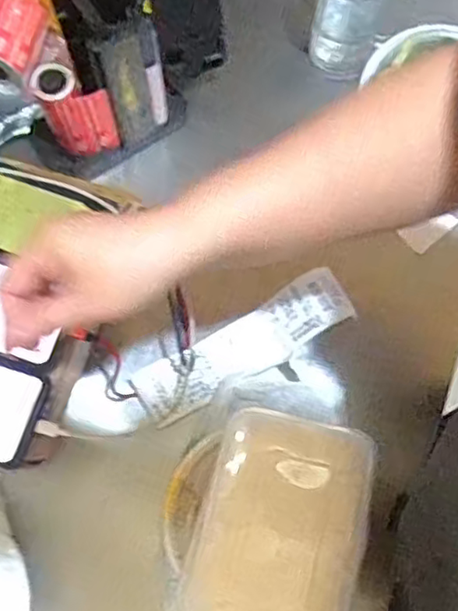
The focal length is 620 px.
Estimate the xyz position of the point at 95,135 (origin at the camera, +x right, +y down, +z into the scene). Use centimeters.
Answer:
(-12.9, -16.2, 62.2)

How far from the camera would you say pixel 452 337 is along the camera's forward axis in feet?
2.312

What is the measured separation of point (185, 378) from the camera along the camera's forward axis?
22.30 inches

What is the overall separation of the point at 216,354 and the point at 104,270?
0.246 m

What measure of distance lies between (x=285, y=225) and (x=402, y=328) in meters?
0.396

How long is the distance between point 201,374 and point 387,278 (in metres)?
0.254

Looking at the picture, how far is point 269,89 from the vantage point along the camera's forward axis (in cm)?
70.2

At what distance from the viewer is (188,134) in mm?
684

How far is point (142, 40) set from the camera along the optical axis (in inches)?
22.01

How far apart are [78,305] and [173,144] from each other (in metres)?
0.363

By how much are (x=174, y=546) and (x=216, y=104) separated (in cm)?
45.3

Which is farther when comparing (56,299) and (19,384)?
(19,384)

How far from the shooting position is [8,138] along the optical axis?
65.9 cm

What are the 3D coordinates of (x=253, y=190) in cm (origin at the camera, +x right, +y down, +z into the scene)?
(1.4, -6.3, 35.7)

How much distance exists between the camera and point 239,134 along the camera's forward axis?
708 millimetres

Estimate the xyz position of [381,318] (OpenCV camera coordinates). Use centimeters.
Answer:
(17.6, 1.7, 71.9)

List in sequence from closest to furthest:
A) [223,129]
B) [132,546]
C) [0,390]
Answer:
1. [0,390]
2. [223,129]
3. [132,546]

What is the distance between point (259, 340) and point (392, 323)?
0.209 meters

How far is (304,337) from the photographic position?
569mm

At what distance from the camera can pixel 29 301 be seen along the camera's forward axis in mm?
364

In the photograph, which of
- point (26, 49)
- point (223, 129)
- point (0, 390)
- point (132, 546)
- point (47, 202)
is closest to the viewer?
point (0, 390)

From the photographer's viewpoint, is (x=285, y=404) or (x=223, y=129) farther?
(x=223, y=129)

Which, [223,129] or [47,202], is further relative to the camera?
[223,129]
